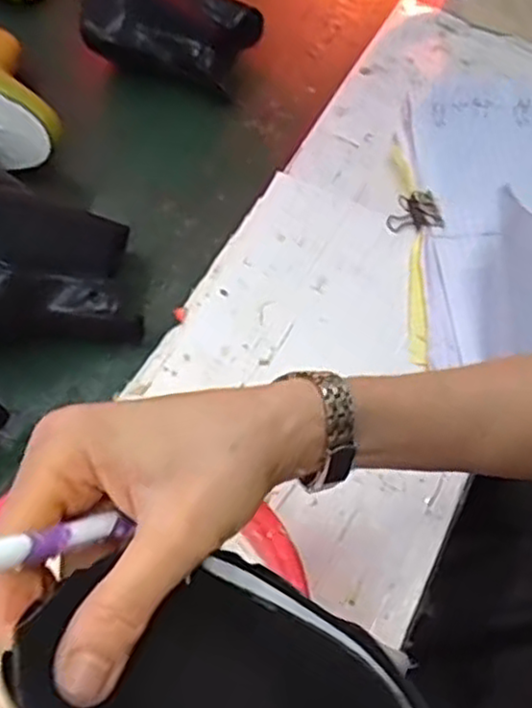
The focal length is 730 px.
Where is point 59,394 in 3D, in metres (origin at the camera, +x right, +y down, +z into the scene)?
(-0.152, 0.031, 0.565)

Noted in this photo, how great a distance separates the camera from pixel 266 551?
0.40 metres

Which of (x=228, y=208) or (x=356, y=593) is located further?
(x=228, y=208)

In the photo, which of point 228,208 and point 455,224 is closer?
point 455,224

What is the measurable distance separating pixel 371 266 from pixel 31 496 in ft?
1.21

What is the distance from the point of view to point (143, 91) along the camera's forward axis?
0.70 meters

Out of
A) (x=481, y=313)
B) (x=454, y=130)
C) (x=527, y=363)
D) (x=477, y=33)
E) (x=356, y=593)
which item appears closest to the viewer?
(x=527, y=363)

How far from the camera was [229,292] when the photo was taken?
56.4 centimetres

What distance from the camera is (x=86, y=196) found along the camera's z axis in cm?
67.2

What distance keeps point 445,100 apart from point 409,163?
6.7 cm

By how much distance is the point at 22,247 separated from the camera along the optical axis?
0.56m

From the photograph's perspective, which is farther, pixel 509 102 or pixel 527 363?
pixel 509 102

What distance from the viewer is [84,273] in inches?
22.42

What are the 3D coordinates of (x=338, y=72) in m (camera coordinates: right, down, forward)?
(0.073, -0.279, 0.726)

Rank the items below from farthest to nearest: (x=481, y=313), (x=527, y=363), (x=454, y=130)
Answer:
(x=454, y=130), (x=481, y=313), (x=527, y=363)

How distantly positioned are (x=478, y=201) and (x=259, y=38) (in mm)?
304

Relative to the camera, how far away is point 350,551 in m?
0.47

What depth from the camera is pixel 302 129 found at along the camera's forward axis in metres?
0.69

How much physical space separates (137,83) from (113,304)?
0.26 meters

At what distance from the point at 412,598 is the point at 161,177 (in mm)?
418

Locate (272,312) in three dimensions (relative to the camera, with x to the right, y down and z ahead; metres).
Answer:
(0.006, -0.031, 0.553)

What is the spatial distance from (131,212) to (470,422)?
420 mm

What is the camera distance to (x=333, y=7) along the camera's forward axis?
2.601ft
